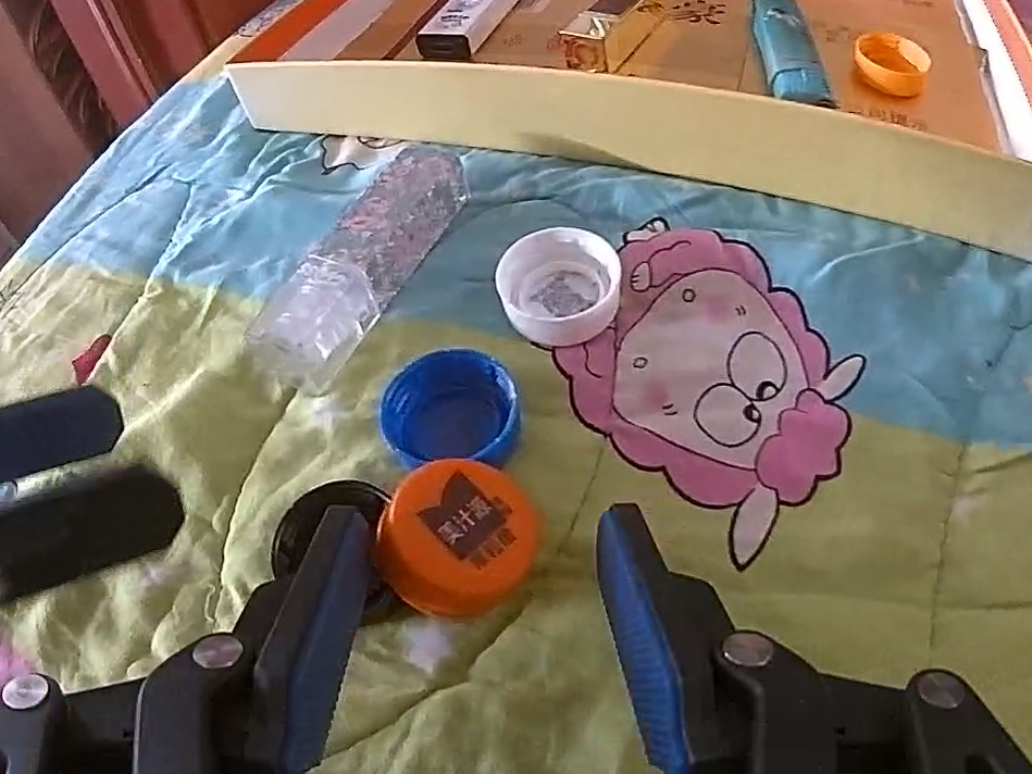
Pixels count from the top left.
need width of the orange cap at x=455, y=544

Around 28 mm

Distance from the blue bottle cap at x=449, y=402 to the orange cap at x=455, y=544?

Around 43 mm

